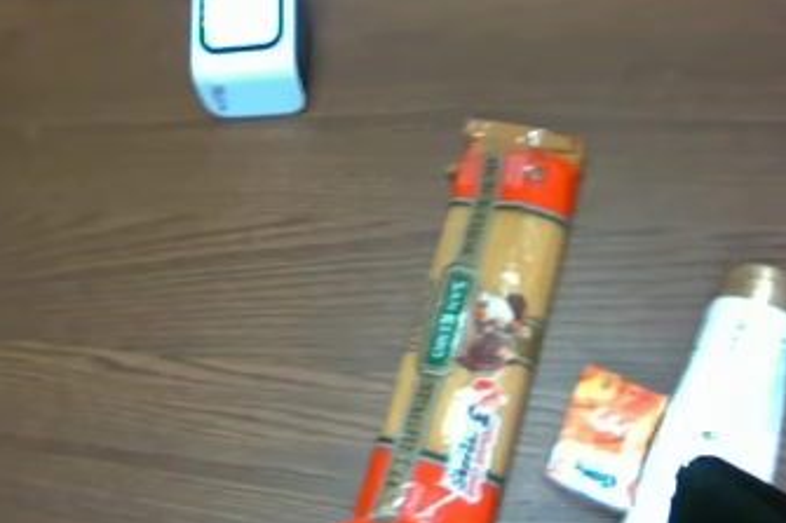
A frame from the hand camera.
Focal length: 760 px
> Find the left/right offset of the orange packet at (615, 411) relative to the tips of the gripper. (in centimeters) Roughly is fine. Leave out the unit. Use signs: + is right.
18
